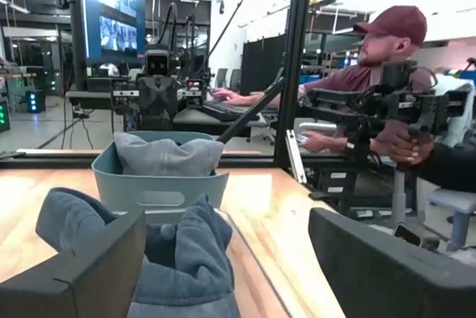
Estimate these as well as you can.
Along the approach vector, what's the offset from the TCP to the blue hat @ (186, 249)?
About 103 millimetres.

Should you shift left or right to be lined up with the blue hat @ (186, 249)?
Left for the blue hat @ (186, 249).

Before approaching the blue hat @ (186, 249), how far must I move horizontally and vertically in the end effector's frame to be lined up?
Shift 19 millimetres to the left and 89 millimetres down.

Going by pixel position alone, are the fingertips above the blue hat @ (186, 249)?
Yes.

